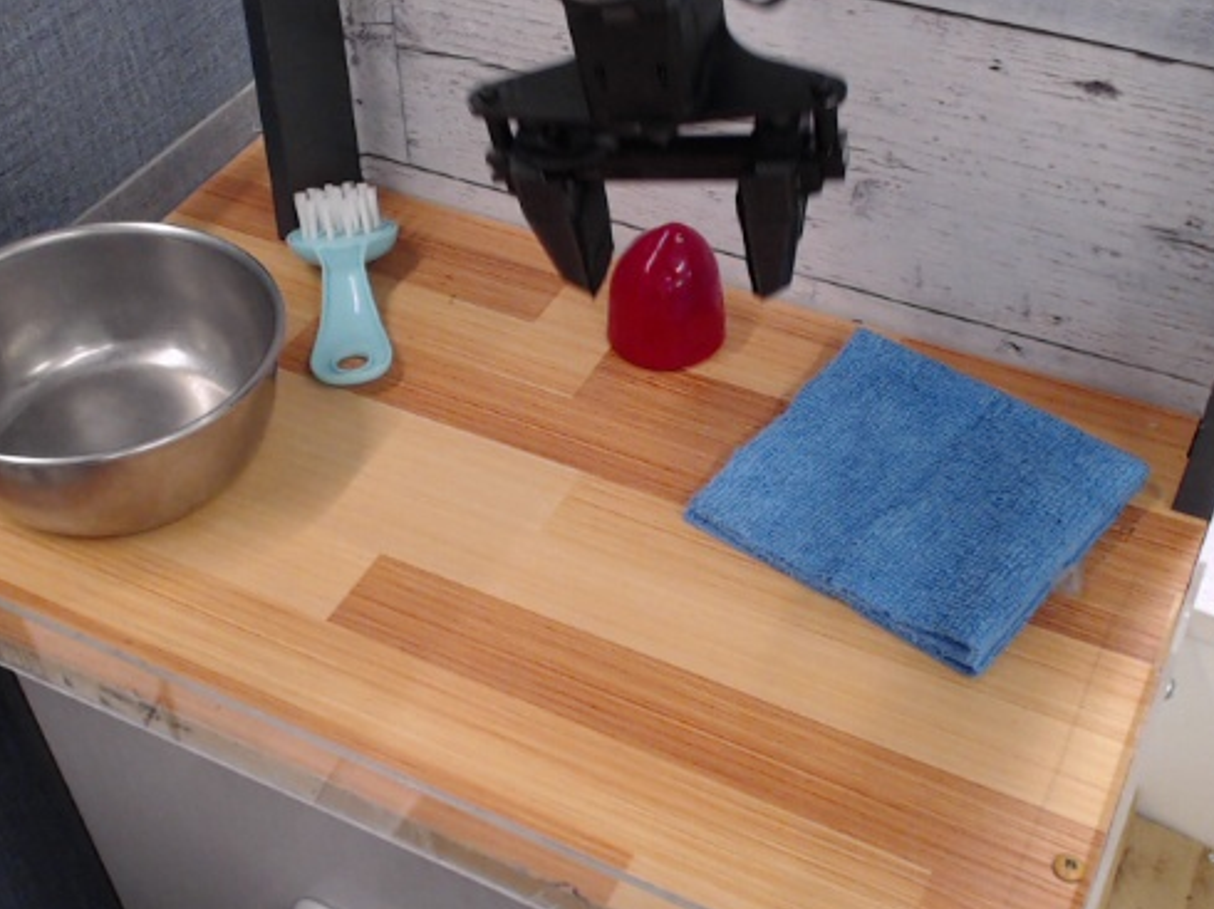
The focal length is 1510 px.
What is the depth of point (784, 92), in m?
0.391
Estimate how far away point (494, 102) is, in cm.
41.3
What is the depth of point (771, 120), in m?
0.390
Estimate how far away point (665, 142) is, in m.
0.416
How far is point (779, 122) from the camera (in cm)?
40.1
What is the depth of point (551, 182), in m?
0.418
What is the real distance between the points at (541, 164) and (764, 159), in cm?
6.2
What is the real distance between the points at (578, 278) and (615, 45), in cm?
8.8
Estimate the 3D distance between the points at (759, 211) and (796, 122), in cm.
2.5
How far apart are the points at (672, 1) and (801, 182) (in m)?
0.067
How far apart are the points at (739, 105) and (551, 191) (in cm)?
6.0
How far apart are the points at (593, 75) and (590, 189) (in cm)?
5.9
